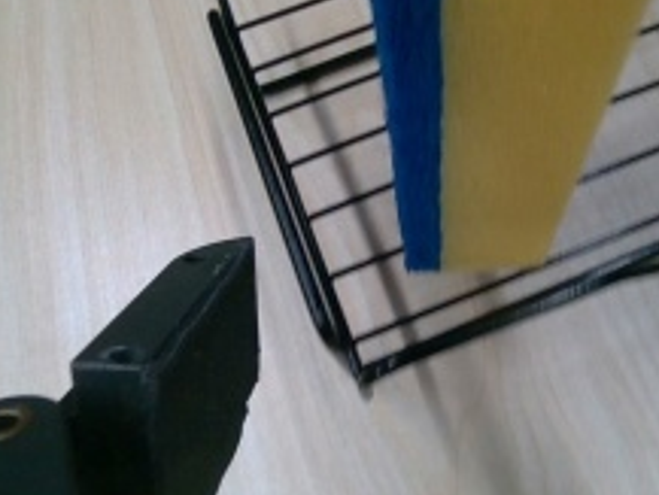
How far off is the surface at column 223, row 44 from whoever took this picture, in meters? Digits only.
0.192
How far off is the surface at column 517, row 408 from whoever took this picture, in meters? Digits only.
0.179
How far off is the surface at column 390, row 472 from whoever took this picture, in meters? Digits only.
0.180
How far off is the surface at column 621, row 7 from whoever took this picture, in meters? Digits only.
0.089
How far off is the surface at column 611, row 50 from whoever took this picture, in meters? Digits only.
0.096
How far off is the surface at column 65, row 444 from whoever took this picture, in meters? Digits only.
0.065
